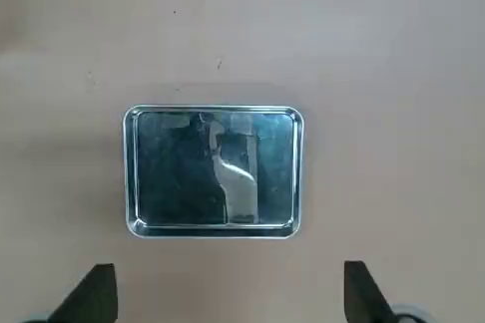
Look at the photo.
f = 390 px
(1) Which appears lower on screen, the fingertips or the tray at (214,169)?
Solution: The fingertips.
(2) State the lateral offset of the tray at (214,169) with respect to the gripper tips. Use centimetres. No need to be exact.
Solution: 5cm to the left.
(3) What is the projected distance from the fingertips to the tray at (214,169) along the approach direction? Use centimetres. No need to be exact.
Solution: 43cm.
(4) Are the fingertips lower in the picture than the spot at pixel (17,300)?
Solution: No.
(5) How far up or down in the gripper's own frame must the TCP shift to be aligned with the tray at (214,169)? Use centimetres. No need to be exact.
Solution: 6cm down.
